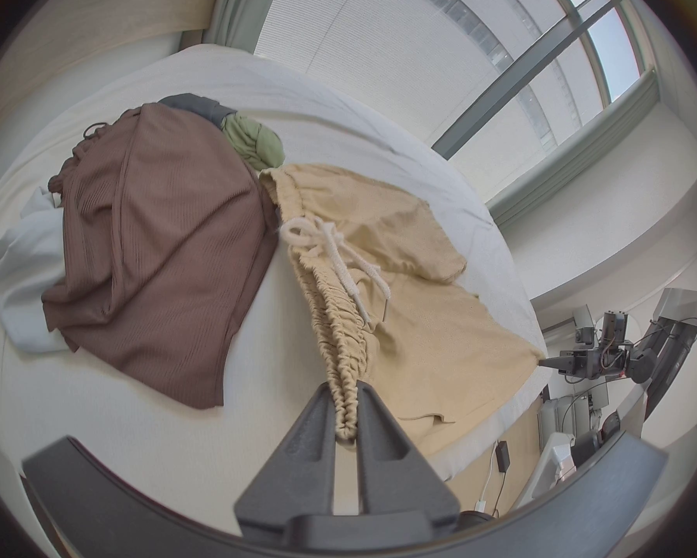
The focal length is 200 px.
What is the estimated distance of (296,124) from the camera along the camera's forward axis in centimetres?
39.8

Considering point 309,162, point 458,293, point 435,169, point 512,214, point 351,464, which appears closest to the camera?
point 351,464

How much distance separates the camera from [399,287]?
12.15 inches

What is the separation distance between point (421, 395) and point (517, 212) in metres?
2.081

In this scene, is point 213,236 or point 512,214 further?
point 512,214

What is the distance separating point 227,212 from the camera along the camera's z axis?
19.5cm

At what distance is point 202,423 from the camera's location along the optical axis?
4.90 inches

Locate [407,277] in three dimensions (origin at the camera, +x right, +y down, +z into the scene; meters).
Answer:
(0.101, -0.003, 0.337)

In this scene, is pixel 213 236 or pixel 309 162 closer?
pixel 213 236

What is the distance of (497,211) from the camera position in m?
1.506

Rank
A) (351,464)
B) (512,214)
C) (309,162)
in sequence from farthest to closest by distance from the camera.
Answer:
(512,214)
(309,162)
(351,464)

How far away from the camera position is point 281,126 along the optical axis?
36.5 centimetres

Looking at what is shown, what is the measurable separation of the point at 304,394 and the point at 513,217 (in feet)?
7.193

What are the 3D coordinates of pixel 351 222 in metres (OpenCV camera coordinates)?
(0.004, -0.079, 0.275)

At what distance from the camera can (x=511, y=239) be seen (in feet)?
5.277

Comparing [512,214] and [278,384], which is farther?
[512,214]

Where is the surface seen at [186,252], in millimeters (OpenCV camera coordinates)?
(-152, -25, 156)

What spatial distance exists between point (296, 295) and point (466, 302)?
1.153 feet

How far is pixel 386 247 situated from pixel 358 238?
0.054m

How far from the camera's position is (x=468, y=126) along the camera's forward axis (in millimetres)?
1040

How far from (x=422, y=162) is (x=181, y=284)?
3.114 feet

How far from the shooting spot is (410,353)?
230 millimetres

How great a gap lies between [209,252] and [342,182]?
238 mm
